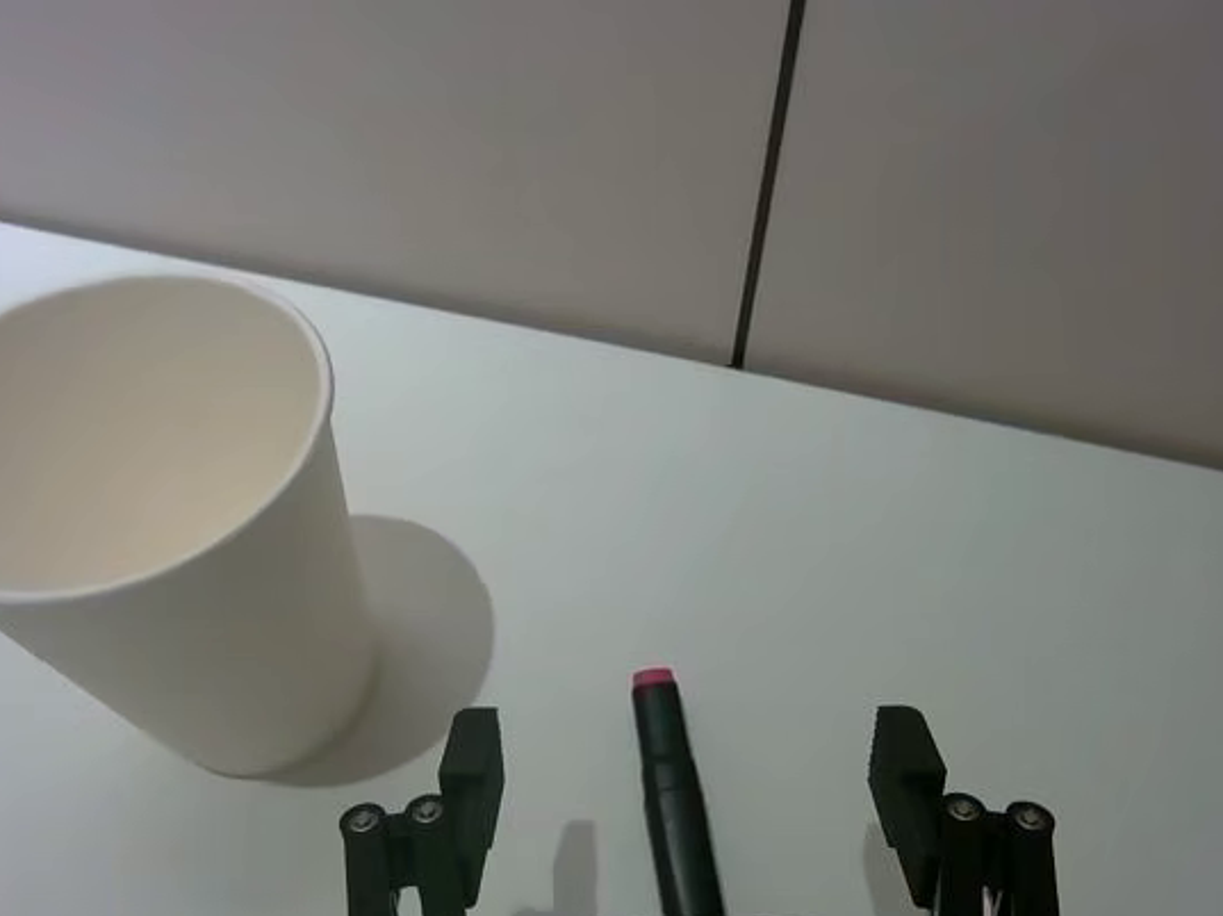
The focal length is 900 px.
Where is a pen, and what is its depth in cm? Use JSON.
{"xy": [672, 798], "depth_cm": 23.6}
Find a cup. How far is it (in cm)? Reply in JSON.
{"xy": [149, 525], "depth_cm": 22.1}
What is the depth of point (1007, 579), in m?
0.30
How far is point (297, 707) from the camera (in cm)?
22.5
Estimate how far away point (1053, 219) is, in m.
0.27
